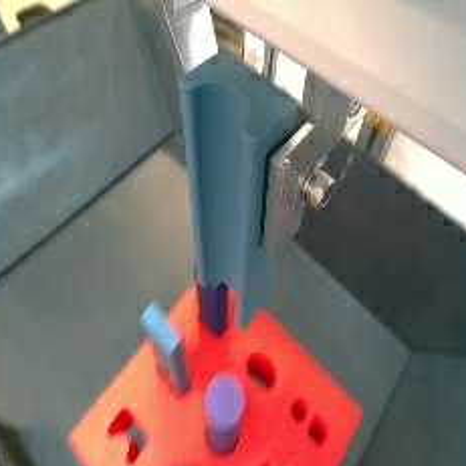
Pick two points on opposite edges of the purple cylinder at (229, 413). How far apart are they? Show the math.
Actual size ≈ 2.9 cm
Edges: (206, 413), (243, 413)
Size in the image = 243 - 206 = 37 px
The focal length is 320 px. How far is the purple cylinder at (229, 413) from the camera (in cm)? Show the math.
Distance = focal length * actual size / size in the image = 320 * 2.9 / 37 = 25.1 cm
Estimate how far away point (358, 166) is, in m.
0.40
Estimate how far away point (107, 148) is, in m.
0.54
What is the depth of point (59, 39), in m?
0.50
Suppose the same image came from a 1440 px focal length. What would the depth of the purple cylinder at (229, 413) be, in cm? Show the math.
Distance = focal length * actual size / size in the image = 1440 * 2.9 / 37 = 112.9 cm
